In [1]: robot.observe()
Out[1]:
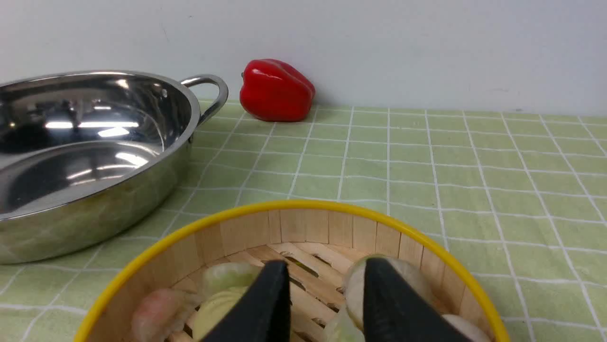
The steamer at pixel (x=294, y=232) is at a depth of thirty-three centimetres.
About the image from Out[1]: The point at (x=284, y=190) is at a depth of forty-one centimetres.
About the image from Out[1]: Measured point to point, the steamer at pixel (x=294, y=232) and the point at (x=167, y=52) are thirty-eight centimetres apart.
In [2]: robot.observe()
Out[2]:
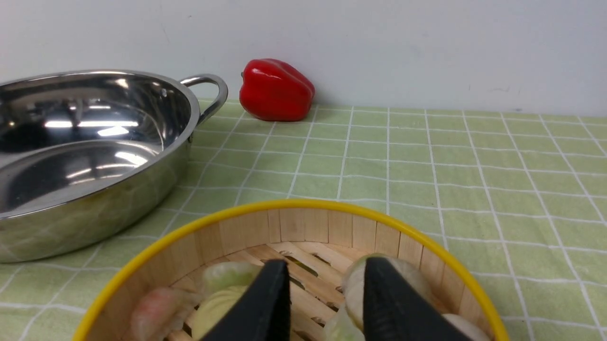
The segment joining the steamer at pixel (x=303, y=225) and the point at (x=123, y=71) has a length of twenty-eight centimetres.
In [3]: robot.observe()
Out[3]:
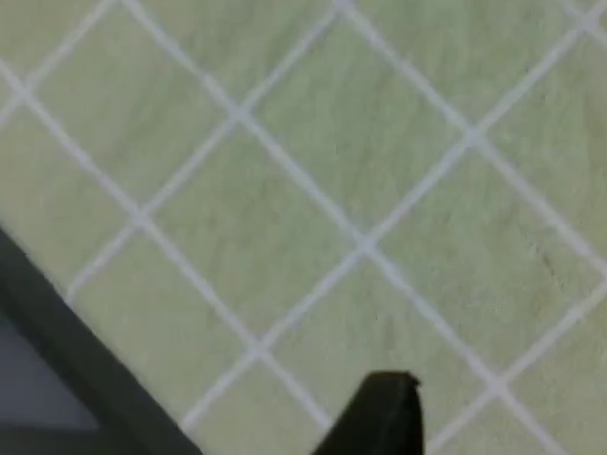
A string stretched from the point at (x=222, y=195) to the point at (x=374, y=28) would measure seven centimetres.
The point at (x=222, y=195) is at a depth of thirty-one centimetres.
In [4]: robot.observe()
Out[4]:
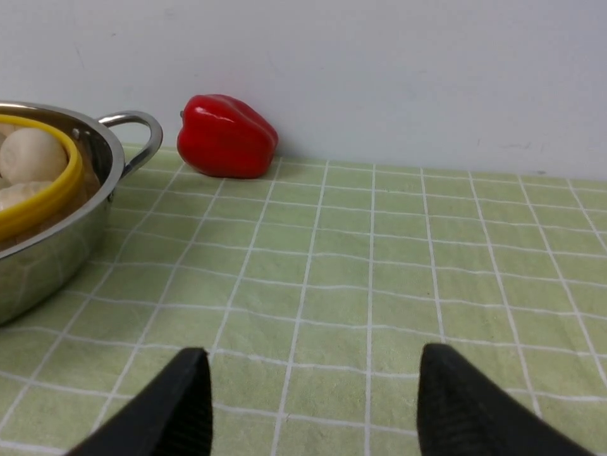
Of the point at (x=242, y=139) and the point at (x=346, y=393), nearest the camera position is the point at (x=346, y=393).
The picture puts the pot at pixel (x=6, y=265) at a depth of thirty centimetres.
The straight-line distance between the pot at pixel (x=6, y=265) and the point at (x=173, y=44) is thirty-one centimetres.
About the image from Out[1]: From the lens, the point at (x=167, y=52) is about fifty-nine centimetres away.
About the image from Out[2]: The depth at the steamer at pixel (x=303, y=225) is thirty-three centimetres.
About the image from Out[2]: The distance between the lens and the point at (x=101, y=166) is forty-five centimetres.
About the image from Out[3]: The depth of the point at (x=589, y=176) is twenty-seven centimetres.
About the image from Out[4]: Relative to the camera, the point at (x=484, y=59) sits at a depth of fifty-one centimetres.
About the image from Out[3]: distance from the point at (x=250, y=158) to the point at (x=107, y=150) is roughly five centimetres
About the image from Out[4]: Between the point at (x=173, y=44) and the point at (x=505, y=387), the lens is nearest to the point at (x=505, y=387).
